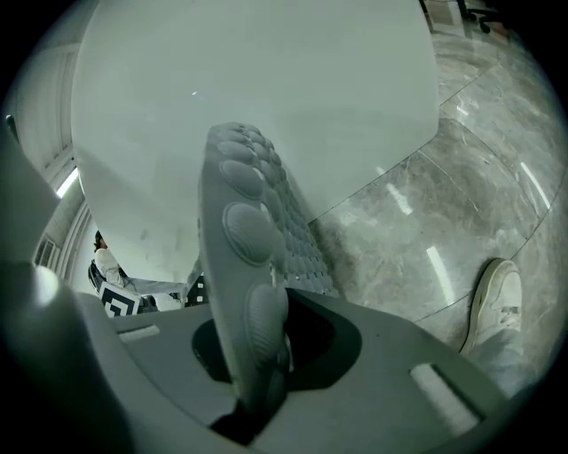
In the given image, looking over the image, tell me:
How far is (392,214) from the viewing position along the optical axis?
25.8cm

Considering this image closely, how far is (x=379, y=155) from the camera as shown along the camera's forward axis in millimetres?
261

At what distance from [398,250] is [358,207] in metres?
0.140

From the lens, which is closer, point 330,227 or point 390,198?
point 390,198

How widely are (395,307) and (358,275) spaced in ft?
0.355

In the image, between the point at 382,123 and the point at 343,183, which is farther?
the point at 343,183

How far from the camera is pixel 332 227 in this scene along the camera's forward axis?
1.162ft

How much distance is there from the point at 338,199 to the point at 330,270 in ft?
0.628

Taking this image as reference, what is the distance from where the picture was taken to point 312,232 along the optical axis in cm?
39.3

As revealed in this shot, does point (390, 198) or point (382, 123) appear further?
point (390, 198)

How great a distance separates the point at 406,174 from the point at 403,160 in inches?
1.81

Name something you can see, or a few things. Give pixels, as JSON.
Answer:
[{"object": "white shoe", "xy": [493, 306]}]

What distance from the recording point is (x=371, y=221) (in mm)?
288

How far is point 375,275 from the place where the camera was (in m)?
0.252

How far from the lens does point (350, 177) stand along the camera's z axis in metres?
0.308

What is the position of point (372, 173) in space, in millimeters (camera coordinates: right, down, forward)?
(223, -126, 293)

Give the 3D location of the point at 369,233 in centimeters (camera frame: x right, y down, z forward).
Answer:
(20.1, 2.5, 28.5)

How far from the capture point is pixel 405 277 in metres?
0.210
